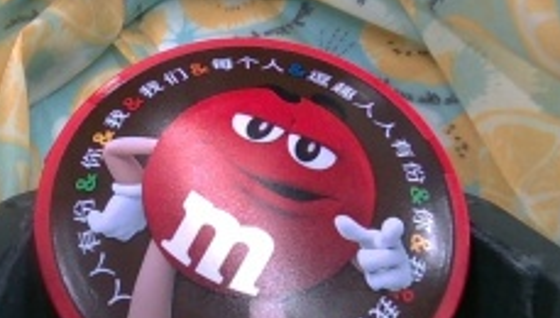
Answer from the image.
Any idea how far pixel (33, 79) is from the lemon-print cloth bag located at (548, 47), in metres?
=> Approx. 0.162 metres
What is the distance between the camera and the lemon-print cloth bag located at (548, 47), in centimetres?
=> Approx. 12.6 centimetres
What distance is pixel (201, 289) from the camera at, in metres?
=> Approx. 0.072 metres
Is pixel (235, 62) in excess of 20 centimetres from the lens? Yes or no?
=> No
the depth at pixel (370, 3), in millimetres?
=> Approx. 201 millimetres
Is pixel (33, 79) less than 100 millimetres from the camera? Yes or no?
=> No
